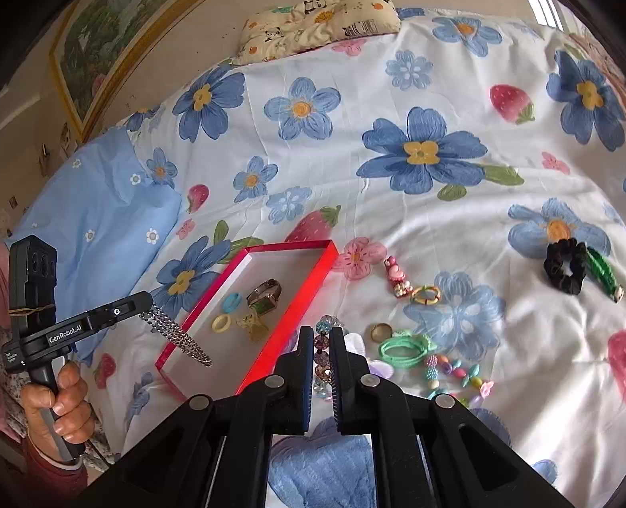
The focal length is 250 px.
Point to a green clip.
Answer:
[602,275]

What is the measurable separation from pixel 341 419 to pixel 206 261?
528mm

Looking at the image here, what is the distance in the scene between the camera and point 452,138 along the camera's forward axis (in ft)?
1.415

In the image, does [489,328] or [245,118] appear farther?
[245,118]

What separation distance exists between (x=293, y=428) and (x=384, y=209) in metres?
0.365

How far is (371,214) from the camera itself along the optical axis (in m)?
0.389

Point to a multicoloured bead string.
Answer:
(457, 373)

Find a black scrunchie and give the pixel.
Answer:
(565, 271)

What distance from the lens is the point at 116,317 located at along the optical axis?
162mm

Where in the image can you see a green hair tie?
(405,347)

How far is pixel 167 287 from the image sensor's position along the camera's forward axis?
20.81 inches

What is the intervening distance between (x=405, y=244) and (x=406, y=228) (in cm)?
3.2

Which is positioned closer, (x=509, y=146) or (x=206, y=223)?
(x=509, y=146)

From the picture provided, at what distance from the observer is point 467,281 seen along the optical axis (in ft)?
0.767

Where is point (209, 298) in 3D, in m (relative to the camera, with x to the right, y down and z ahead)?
(-0.189, 0.078, 0.414)

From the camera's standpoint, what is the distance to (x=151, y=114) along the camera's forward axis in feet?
2.347

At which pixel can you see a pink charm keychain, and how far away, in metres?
[399,277], 0.276 metres

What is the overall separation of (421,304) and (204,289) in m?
0.394

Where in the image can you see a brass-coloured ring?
(380, 331)

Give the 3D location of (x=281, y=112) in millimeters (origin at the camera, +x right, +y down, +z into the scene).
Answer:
(-77, -347, 525)

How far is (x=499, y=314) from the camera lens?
190mm

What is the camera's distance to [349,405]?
2.65 inches

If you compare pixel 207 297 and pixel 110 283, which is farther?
pixel 110 283
